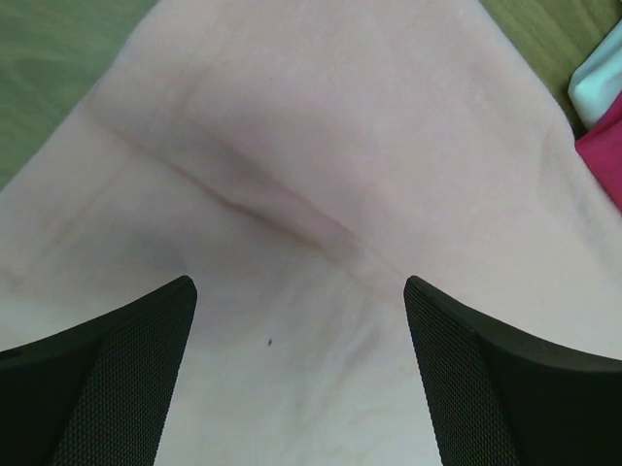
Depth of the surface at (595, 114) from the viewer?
17.9 cm
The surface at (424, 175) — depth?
18.0 cm
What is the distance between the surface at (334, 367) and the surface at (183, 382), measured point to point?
7.5 cm
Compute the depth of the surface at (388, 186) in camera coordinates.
17.7 cm
